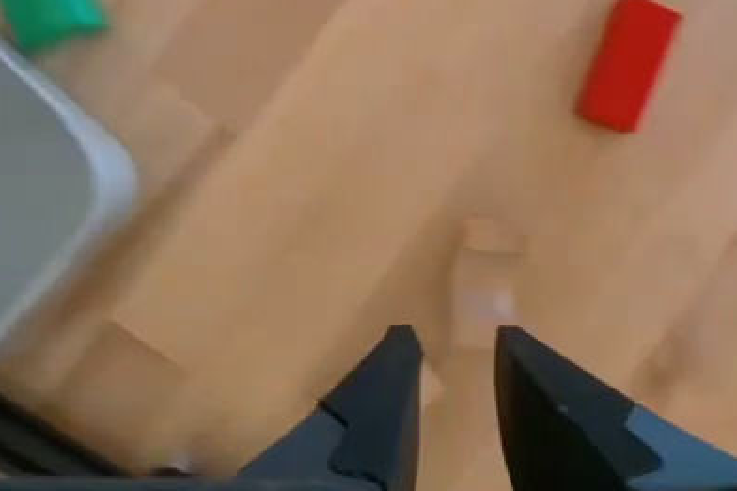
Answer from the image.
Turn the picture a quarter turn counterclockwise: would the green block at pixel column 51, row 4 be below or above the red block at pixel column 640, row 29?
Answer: Below.
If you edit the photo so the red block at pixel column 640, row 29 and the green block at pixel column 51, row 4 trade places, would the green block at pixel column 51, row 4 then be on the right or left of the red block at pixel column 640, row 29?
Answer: Right.
